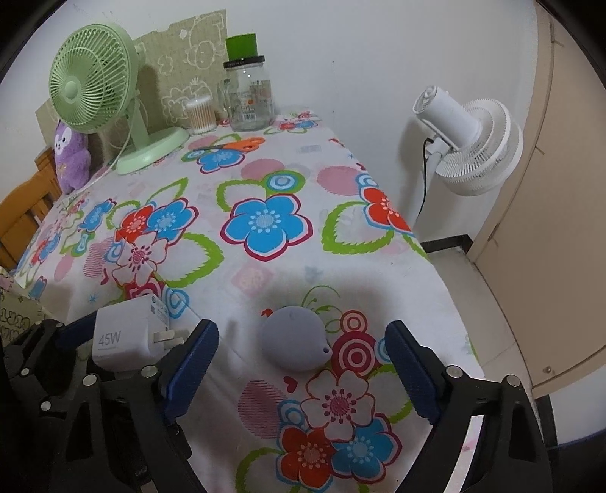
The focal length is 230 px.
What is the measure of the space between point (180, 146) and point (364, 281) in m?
0.410

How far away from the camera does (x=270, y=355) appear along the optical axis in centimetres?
12.6

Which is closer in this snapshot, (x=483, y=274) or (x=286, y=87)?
(x=286, y=87)

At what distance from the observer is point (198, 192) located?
0.801ft

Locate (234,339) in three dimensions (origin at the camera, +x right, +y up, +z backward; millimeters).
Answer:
(-42, -50, -137)

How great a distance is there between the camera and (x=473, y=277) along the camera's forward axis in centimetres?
97.0

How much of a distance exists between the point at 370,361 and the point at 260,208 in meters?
0.163

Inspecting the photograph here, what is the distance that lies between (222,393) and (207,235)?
0.135 metres

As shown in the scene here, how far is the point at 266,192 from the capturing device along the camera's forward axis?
232 millimetres

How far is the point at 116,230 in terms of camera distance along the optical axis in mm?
217

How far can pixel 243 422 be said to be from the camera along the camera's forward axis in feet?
0.339

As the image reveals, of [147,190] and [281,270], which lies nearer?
[281,270]

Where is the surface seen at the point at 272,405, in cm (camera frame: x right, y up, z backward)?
(-1.6, -8.0, -11.0)

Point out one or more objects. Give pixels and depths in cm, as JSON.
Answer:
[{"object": "table", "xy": [264, 280], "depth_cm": 16.4}]

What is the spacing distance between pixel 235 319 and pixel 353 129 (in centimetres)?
57.1

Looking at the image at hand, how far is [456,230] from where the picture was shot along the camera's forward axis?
955 millimetres

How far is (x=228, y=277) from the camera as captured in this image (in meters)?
0.167

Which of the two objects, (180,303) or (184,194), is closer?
(180,303)
